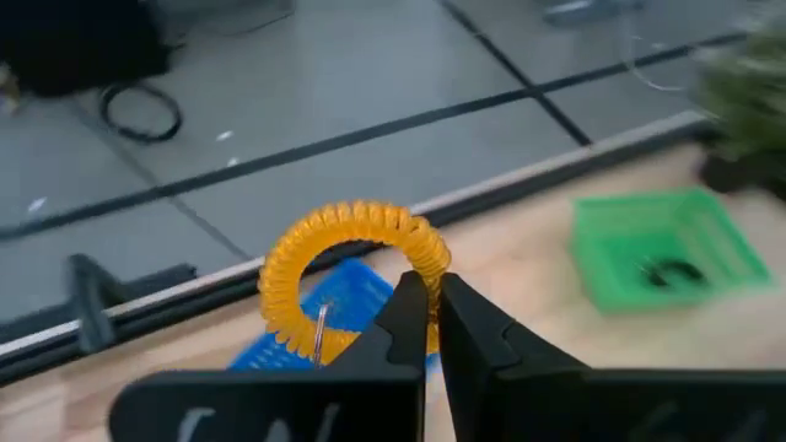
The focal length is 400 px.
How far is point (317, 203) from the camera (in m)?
1.544
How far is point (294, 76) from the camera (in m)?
2.010
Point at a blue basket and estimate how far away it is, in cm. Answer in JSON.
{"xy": [353, 289], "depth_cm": 36.3}
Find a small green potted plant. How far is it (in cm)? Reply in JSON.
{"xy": [743, 85], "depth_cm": 39.0}
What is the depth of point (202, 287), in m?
0.377
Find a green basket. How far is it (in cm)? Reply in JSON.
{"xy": [642, 228], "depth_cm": 44.6}
